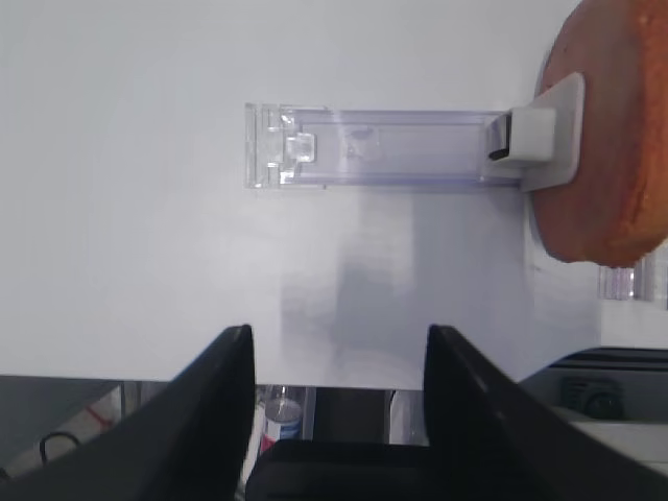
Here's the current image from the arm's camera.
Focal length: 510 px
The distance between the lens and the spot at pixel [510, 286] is 9.4 inches.
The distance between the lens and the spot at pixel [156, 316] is 9.8 inches.
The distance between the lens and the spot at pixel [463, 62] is 9.3 inches.
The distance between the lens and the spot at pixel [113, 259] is 9.8 inches.
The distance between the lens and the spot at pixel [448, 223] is 9.4 inches.
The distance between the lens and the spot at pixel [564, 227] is 7.4 inches.
